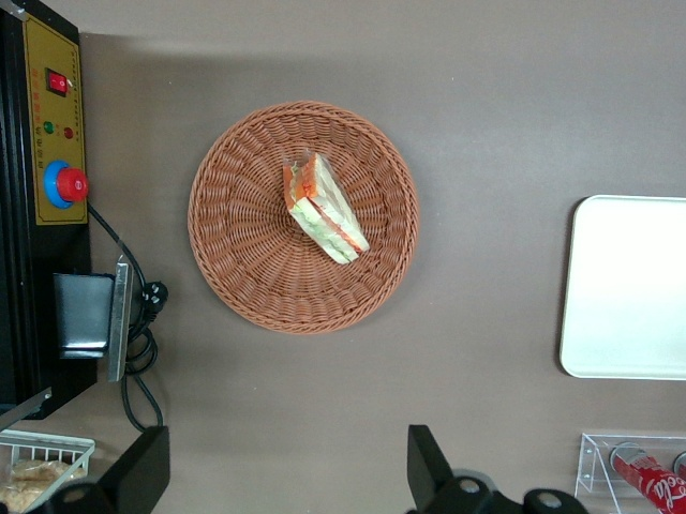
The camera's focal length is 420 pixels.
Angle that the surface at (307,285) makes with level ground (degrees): 2
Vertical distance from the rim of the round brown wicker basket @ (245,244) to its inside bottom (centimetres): 4
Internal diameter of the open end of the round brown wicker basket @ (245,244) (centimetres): 27
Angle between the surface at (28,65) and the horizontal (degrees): 85
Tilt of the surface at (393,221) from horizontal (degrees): 53
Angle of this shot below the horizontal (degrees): 84
